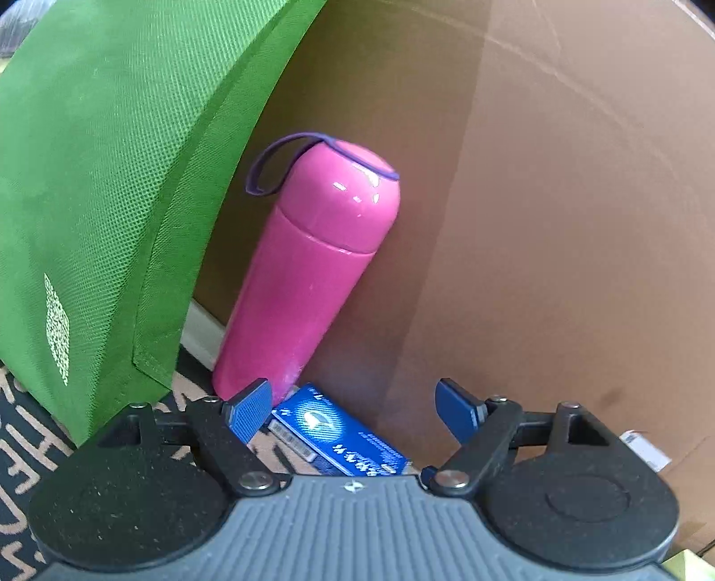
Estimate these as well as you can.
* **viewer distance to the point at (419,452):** 30.5 centimeters
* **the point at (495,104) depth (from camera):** 17.9 centimeters
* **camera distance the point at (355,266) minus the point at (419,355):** -5.4 centimeters
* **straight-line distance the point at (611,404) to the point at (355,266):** 23.9 centimeters
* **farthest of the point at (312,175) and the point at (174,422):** The point at (312,175)
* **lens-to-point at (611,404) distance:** 20.8 centimeters
